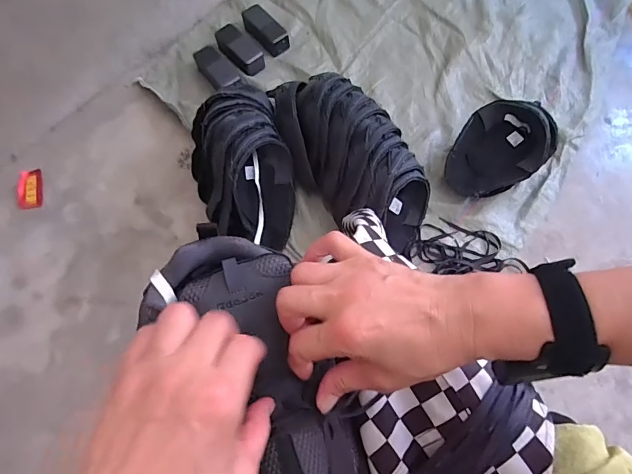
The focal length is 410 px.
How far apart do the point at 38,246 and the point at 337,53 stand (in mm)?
812

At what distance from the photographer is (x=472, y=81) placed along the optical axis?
3.239 ft

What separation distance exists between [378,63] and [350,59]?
7.1 cm

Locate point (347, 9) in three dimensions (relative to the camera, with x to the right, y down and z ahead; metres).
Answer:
(0.085, -0.602, 1.084)

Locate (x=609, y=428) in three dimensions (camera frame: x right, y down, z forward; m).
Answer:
(0.542, 0.354, 0.726)

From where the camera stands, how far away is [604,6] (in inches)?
41.69

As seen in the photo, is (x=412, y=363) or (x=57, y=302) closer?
(x=412, y=363)

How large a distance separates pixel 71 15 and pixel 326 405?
0.933m

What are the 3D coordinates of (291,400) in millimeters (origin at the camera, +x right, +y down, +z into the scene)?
(-18, 121, 304)

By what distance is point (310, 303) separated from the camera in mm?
272

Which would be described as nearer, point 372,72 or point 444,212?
point 444,212

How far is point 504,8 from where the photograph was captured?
1073 millimetres

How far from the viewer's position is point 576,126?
36.50 inches

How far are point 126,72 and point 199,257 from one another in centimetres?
85.7

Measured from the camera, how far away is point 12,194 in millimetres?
937

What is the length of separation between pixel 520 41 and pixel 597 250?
1.880ft

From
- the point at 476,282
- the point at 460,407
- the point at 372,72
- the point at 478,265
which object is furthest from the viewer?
the point at 372,72

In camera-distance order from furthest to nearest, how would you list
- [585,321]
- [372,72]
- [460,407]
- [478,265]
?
1. [372,72]
2. [478,265]
3. [460,407]
4. [585,321]

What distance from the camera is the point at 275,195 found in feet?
2.832

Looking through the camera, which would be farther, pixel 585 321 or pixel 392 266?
pixel 392 266

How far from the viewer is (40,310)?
0.862 m

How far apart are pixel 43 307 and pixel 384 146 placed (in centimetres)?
75.3

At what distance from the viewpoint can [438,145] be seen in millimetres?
921
